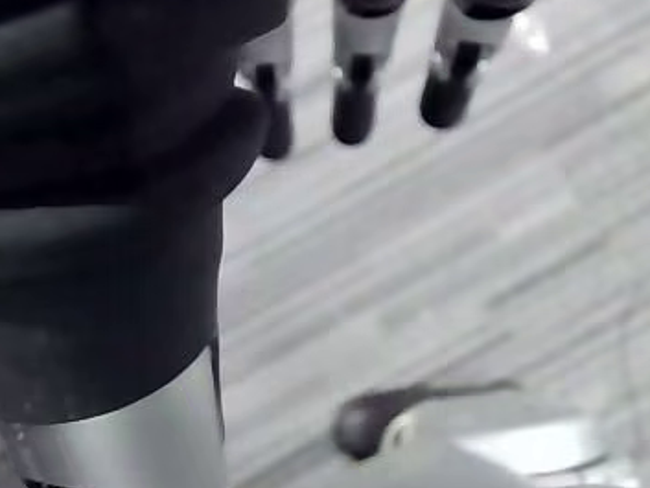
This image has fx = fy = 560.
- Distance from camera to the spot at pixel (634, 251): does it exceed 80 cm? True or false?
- false
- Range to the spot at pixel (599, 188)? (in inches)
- 23.9 in
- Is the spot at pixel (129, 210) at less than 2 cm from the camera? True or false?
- false
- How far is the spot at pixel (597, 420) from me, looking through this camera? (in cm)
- 57.0 cm
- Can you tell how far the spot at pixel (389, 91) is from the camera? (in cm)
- 66.3 cm
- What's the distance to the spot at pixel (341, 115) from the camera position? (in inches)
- 7.6 in
